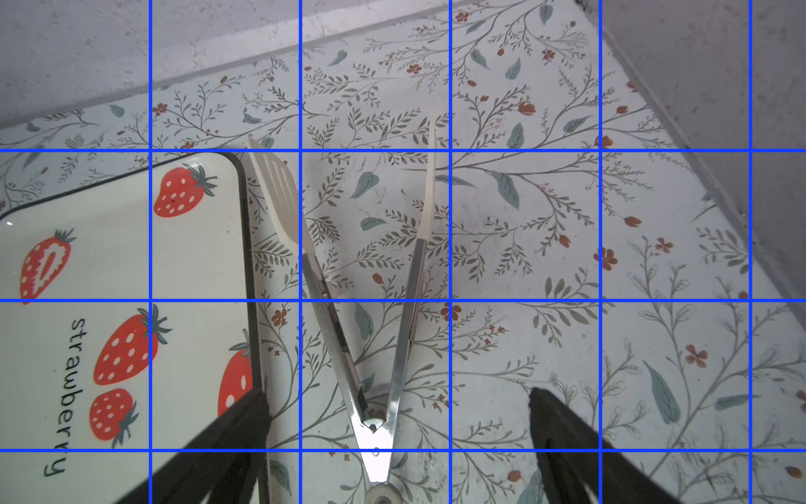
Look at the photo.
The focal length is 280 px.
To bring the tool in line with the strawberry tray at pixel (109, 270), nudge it left.
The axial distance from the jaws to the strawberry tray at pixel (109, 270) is 161 mm.
